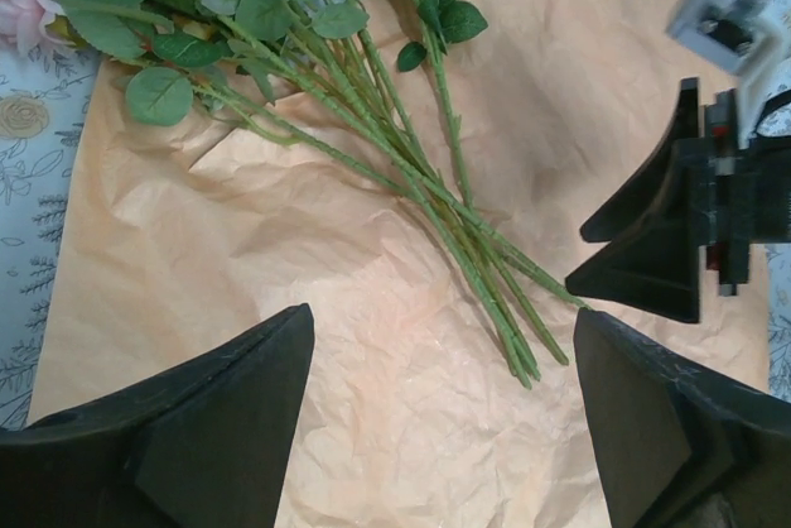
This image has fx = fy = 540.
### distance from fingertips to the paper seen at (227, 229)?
Close to 21.2 centimeters.

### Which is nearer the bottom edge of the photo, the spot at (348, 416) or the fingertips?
The spot at (348, 416) is closer to the bottom edge than the fingertips.

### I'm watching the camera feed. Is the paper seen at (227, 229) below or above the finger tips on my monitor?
In the frame, the paper seen at (227, 229) is above the finger tips.

